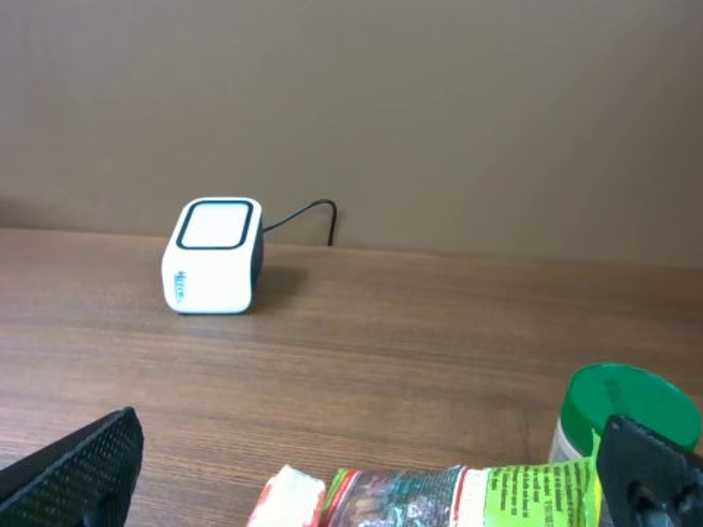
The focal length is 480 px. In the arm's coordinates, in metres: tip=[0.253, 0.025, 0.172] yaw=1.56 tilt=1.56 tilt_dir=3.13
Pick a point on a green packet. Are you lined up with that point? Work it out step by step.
Green packet: at (523, 495)
Where the gripper would land if lowered straight down: below the image
Error right in the image: about 0.073 m
Error up in the image: about 0.084 m
Image right, in the arm's axes = (cos(yaw), sin(yaw)) = (cos(1.56), sin(1.56)) = (0.011, 1.000)
Image up, in the arm's axes = (-sin(yaw), cos(yaw)) = (-1.000, 0.011)
Move = error right * image right + error up * image up = 0.073 * (0.011, 1.000) + 0.084 * (-1.000, 0.011) = (-0.083, 0.074) m
Target = tip + move = (0.253, 0.025) + (-0.083, 0.074) = (0.170, 0.099) m
Length of the move = sqrt((-0.083)^2 + 0.074^2) = 0.111 m
Lined up (within 0.02 m)? 0.111 >= 0.02, so no
